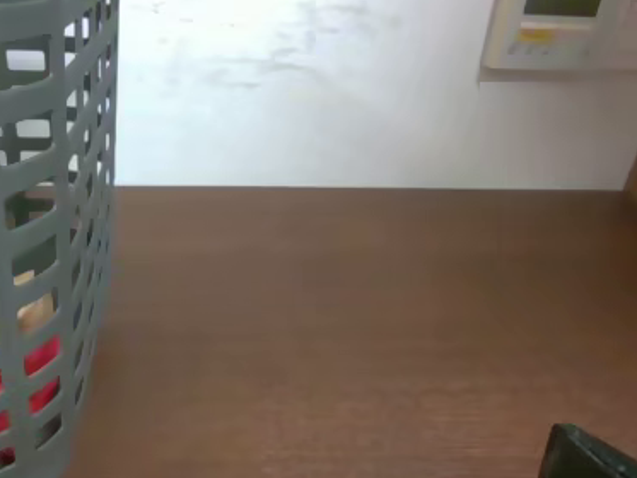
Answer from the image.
Euclidean the spot at (11, 122)–the spot at (502, 391) (inches) = 12.9
the spot at (11, 122) z distance from camera (inches) = 5.9
the spot at (531, 4) vs the spot at (463, 192) nearer camera = spot at (531, 4)
Euclidean distance the spot at (531, 4) to the spot at (110, 84) (inches) = 17.7
the spot at (248, 82) depth beyond the spot at (502, 391) (inches) = 7.6
depth reading for the spot at (110, 84) (inches) = 11.4
the spot at (24, 251) distance to camera (inches) = 6.9
Distance (the spot at (24, 251), the spot at (248, 82)) (inches) = 16.7
